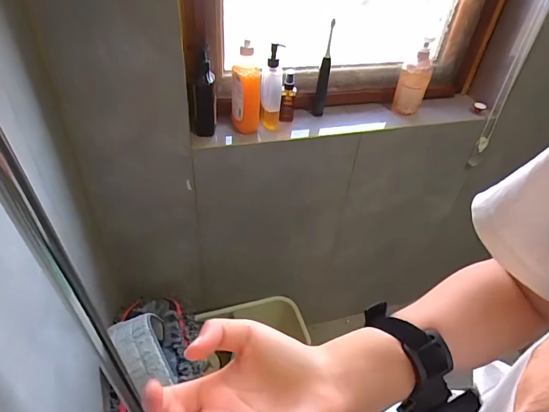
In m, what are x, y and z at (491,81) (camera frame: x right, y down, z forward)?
(0.663, -0.378, 1.172)

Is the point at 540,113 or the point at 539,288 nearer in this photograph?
the point at 539,288

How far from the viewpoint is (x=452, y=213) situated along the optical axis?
1359 mm

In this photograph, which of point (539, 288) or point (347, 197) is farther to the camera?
point (347, 197)

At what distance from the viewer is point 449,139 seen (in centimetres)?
112.3

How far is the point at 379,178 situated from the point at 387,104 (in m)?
0.225

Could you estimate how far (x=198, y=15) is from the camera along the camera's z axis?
0.842 metres

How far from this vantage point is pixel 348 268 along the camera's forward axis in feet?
4.828

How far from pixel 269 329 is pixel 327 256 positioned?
1.182 m

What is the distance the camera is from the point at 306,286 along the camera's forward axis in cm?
150.0

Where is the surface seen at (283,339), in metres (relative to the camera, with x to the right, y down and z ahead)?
(0.007, 0.096, 0.277)

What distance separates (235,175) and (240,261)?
0.388m

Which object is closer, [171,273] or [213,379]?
[213,379]

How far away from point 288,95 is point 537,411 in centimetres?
88.5

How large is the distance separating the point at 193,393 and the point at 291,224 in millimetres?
1088

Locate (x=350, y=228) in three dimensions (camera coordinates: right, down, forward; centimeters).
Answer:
(27.1, 8.0, 137.1)

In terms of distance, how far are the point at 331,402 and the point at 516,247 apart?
178mm

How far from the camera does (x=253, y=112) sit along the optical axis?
940 millimetres

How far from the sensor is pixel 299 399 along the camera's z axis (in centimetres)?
25.0

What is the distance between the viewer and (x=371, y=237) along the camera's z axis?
4.611ft

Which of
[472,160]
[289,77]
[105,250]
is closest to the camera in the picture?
[289,77]

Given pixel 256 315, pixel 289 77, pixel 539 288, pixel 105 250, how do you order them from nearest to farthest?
1. pixel 539 288
2. pixel 289 77
3. pixel 105 250
4. pixel 256 315

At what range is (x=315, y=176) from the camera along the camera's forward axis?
1175mm
